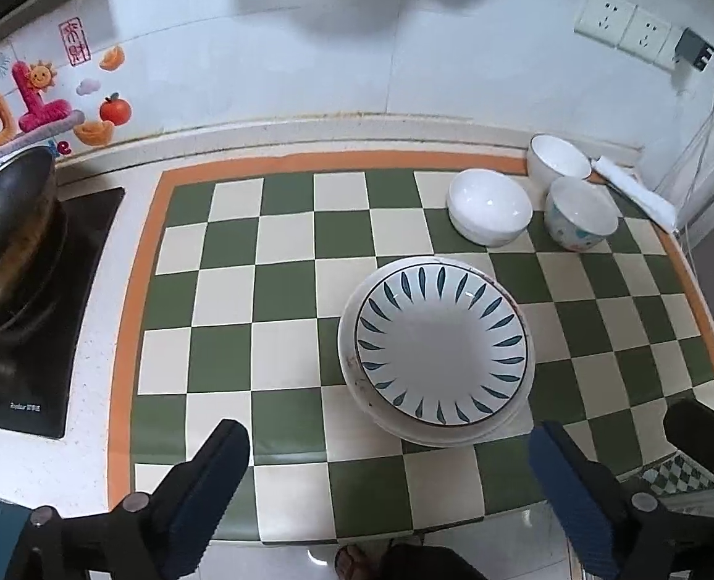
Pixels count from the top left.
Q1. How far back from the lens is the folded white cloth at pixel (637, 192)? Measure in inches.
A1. 22.0 in.

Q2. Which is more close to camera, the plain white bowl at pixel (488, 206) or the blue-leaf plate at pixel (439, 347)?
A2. The blue-leaf plate.

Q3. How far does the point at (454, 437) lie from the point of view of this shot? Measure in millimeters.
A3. 329 mm.

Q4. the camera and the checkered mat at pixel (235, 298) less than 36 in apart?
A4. Yes.

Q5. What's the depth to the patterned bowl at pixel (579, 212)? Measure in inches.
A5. 18.4 in.

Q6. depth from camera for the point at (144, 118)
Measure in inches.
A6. 20.2 in.

